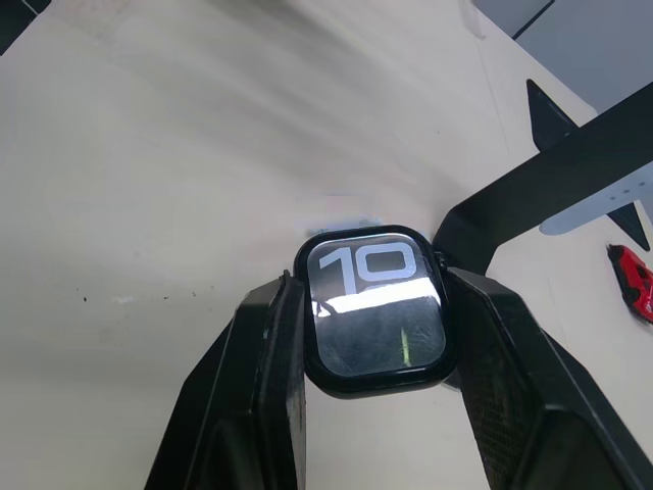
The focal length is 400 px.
The real-world distance between point (218, 118) and point (121, 297) is approximately 116 mm.
The z-distance from the camera to point (218, 118) is 220 mm.
Point (296, 281) is at a depth of 94 mm.
